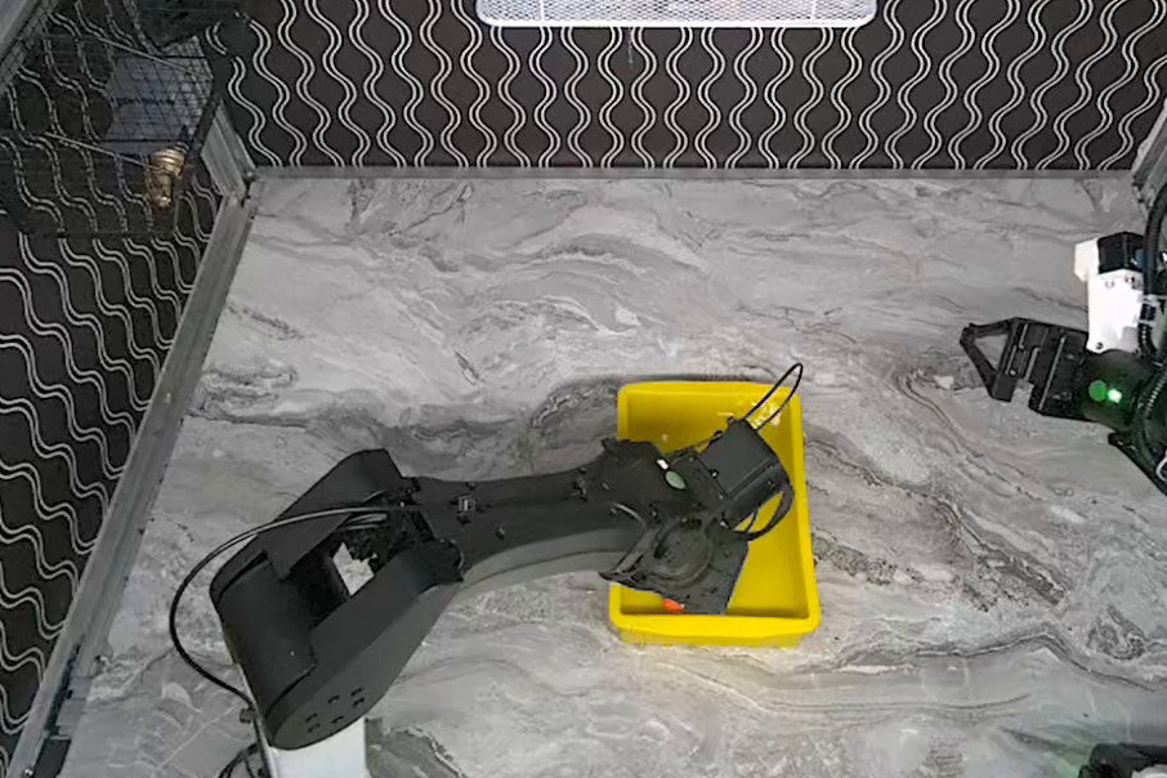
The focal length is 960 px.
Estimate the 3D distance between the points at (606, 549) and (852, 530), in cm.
41.5
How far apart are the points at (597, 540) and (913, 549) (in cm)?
45.8
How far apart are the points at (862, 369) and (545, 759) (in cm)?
50.5
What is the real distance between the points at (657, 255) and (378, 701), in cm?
71.3
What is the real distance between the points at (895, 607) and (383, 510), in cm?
56.3
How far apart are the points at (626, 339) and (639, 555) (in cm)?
46.1
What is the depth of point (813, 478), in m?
0.97
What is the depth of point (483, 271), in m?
1.14
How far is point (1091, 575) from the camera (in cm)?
90.6
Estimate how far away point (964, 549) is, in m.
0.92
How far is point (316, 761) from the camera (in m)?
0.56
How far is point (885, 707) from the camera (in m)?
0.83
